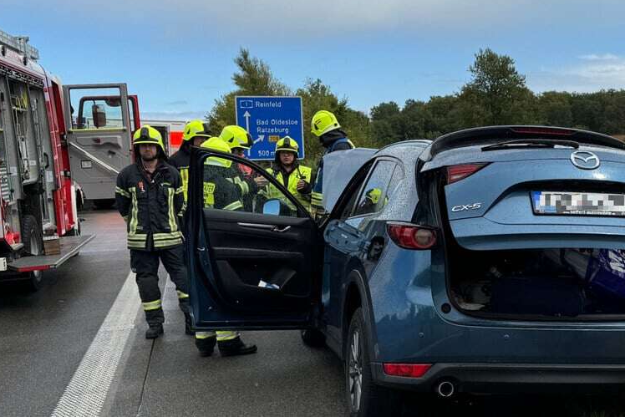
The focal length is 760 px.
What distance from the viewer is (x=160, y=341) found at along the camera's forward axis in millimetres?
6476

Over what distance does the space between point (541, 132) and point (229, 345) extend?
2.97 metres

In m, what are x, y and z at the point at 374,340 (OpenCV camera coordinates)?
(0.30, 0.64, 3.72)

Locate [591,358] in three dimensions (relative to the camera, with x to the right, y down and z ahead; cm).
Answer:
(125, 68, 357)

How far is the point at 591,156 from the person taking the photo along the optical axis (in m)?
3.60

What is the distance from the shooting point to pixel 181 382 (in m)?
5.26

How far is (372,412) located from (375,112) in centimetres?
5885

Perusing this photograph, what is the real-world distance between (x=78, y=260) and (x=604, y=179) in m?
9.48

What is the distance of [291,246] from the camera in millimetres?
5330

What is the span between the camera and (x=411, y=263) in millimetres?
3671

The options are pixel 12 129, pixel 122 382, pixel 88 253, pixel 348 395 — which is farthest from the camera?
pixel 88 253

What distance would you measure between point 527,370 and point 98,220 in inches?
647

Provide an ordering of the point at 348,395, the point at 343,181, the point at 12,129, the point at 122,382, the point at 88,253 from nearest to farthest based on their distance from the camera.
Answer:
the point at 348,395, the point at 122,382, the point at 343,181, the point at 12,129, the point at 88,253

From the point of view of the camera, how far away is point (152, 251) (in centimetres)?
662

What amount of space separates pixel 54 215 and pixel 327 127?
14.7ft

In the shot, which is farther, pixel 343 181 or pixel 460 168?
pixel 343 181

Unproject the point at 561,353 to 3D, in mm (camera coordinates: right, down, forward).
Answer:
(1116, 653, 3545)

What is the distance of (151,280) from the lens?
6.61m

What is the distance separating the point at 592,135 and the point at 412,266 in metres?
1.30

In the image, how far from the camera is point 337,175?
6414mm

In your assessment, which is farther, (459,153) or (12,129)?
(12,129)

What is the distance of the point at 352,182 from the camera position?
5.12m
